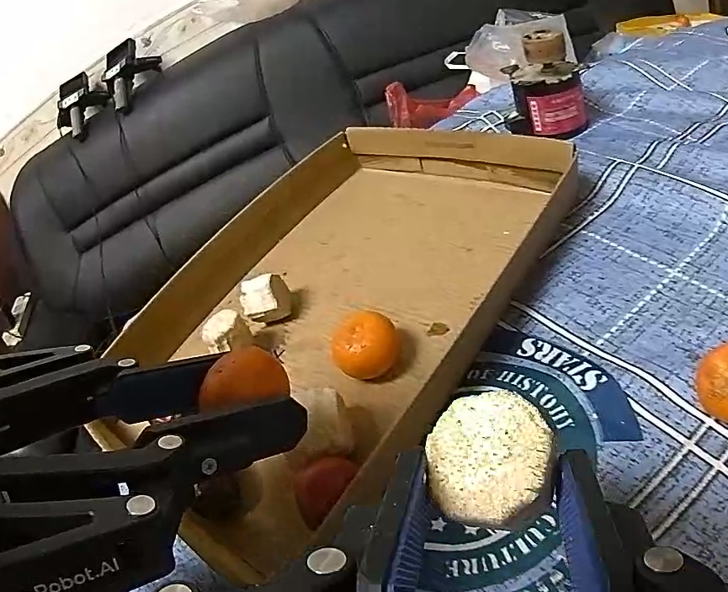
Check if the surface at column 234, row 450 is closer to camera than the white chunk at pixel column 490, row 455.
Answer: No.
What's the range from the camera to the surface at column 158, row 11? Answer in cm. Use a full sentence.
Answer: The distance from the camera to the surface at column 158, row 11 comes out to 117.0 cm.
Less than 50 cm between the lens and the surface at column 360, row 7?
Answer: No.
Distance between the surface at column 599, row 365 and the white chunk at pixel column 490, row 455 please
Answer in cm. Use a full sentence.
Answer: As the crow flies, the surface at column 599, row 365 to the white chunk at pixel column 490, row 455 is 13.9 cm.
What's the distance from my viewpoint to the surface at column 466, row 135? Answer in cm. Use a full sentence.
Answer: The camera sees the surface at column 466, row 135 at a depth of 34.9 cm.
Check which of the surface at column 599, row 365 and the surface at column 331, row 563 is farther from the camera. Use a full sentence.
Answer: In this photo, of the surface at column 599, row 365 and the surface at column 331, row 563, the more distant one is the surface at column 599, row 365.
